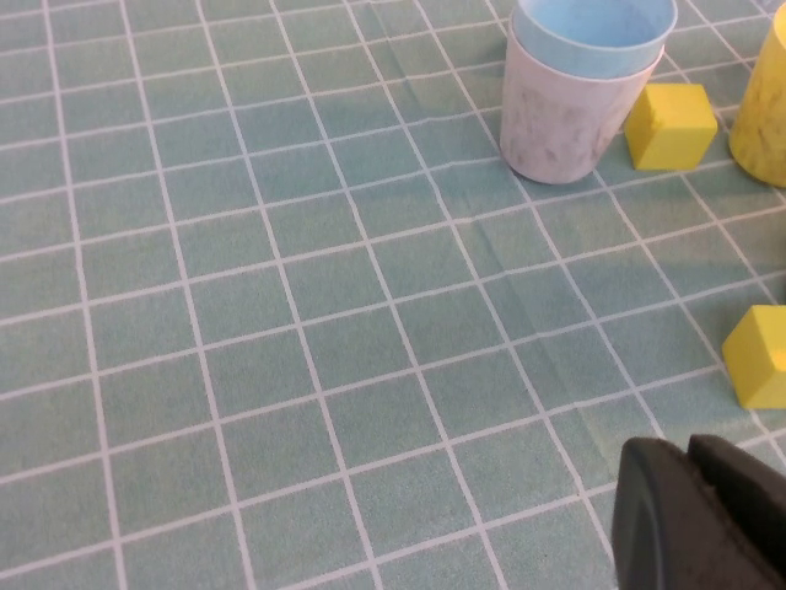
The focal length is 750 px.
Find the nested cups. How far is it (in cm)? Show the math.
Pixel: (571, 85)
Opposite edges: (504, 86), (639, 93)
Size in pixels = √((639 - 504)² + (93 - 86)²) = 135 px
Real size ≈ 6.7 cm
Distance from the camera = focal length · real size / size in pixels = 750 · 6.7 / 135 = 37.2 cm
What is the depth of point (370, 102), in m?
0.459
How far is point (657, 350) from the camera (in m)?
0.370
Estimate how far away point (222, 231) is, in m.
0.396
